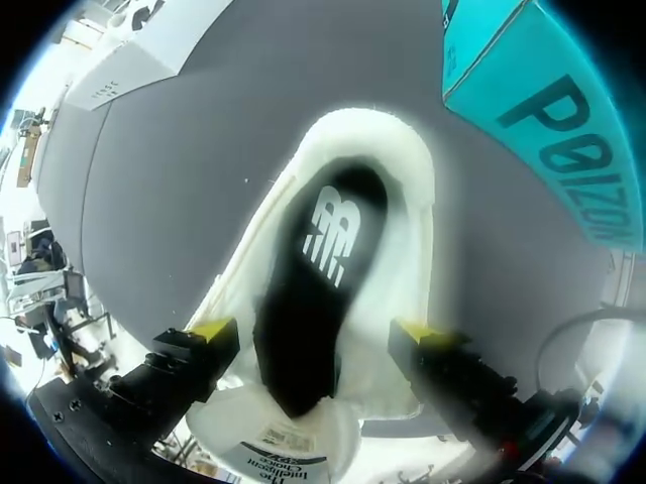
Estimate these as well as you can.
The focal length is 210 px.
| the surface at (451, 281) camera distance (m) | 0.165 |
| distance from the surface at (305, 78) to the surface at (295, 126) (m) | 0.056 |
| the surface at (481, 298) distance from lens (m) | 0.162 |
| the surface at (459, 171) / the surface at (481, 298) distance (m) | 0.127 |
| depth at the surface at (459, 171) (m) | 0.152 |
| viewer distance to the surface at (295, 126) (m) | 0.163 |
| the surface at (488, 220) distance to camera (m) | 0.153 |
